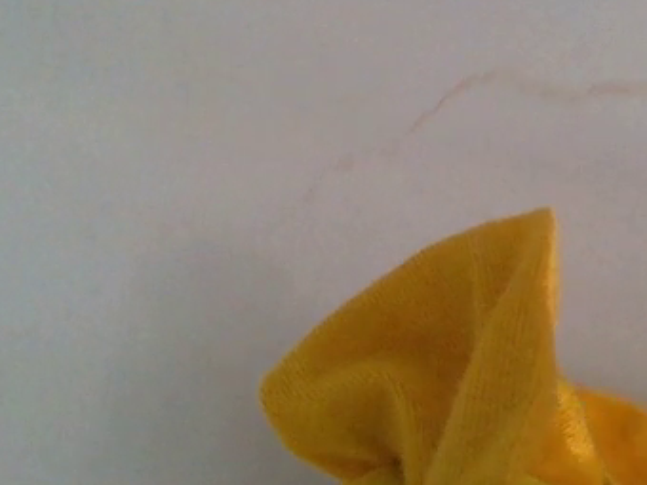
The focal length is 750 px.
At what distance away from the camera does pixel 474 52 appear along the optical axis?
0.765 feet

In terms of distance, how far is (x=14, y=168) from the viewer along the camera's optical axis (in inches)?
8.32

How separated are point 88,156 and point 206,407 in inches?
2.99

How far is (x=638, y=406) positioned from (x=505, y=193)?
82 mm

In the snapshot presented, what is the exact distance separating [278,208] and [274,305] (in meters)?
0.03

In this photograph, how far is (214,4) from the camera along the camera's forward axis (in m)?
0.22

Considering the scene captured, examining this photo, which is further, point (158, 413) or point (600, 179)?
point (600, 179)

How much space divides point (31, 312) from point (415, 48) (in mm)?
133

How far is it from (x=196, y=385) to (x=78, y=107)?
0.271ft

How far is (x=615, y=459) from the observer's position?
0.22 metres

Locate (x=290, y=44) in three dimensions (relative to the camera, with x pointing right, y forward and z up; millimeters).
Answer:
(-9, 224, 59)

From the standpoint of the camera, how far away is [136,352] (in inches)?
8.41

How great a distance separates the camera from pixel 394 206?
227 millimetres

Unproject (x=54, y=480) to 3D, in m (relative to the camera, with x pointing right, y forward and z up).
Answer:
(-0.070, 0.209, -0.062)

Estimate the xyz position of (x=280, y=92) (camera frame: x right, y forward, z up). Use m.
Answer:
(-0.012, 0.223, 0.044)

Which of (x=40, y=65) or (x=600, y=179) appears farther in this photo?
(x=600, y=179)

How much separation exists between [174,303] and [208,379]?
2.3cm

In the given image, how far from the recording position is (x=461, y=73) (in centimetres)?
23.2

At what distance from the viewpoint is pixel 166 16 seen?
219mm

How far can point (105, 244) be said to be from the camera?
21.4 cm
